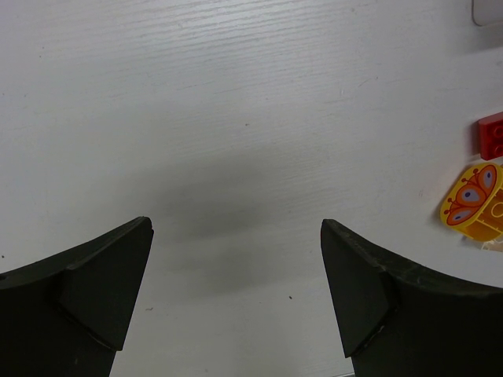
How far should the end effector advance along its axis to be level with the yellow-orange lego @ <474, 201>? 74 mm.
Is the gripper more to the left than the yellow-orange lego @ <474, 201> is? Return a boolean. True
